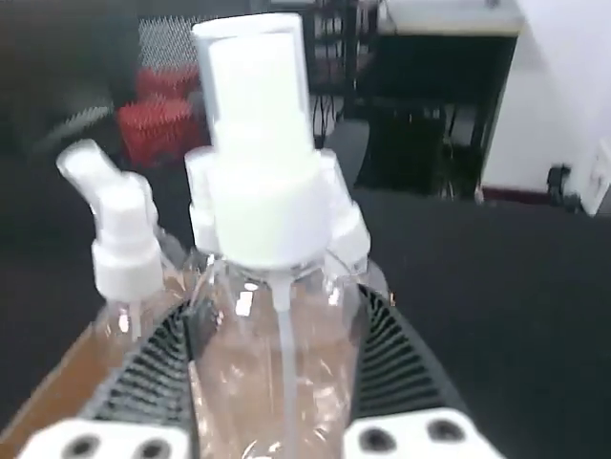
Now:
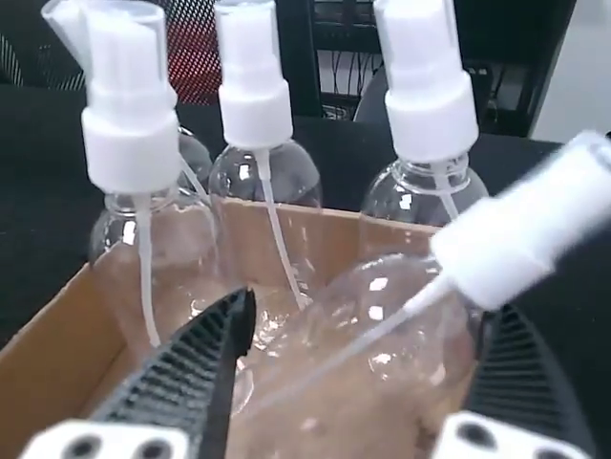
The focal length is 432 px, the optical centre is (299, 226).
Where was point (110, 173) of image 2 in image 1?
[112, 289]
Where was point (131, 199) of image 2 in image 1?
[126, 305]
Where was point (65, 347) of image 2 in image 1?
[70, 411]
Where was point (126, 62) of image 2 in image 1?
[124, 221]
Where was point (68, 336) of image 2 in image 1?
[72, 401]
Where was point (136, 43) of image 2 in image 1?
[130, 209]
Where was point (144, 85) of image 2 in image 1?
[135, 233]
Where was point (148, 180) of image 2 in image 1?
[138, 292]
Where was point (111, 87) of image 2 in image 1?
[113, 237]
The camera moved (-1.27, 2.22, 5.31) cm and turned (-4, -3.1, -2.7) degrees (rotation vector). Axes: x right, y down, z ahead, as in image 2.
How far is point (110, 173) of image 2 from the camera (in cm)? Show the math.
Same point in image 1: (112, 289)
Lens distortion: small
Corrected for the turn = (112, 289) rotated by (4, 3.1, 2.7) degrees = (138, 249)
Parallax in y = 249 - 173 = 76 px
Pixels from centre = 249 - 226 = 23 px
Depth = (focal length · move down - pixels from centre · move ahead) / parallax = (432 · 2.22 - 23 · 5.31) / 76 = (959.04 - 122.13) / 76 = 836.91 / 76 = 11.0 cm
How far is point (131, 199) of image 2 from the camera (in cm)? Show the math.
Same point in image 1: (126, 305)
Lens distortion: small
Corrected for the turn = (126, 305) rotated by (4, 3.1, 2.7) degrees = (151, 266)
Parallax in y = 266 - 199 = 67 px
Pixels from centre = 266 - 226 = 40 px
Depth = (focal length · move down - pixels from centre · move ahead) / parallax = (432 · 2.22 - 40 · 5.31) / 67 = (959.04 - 212.4) / 67 = 746.64 / 67 = 11.1 cm
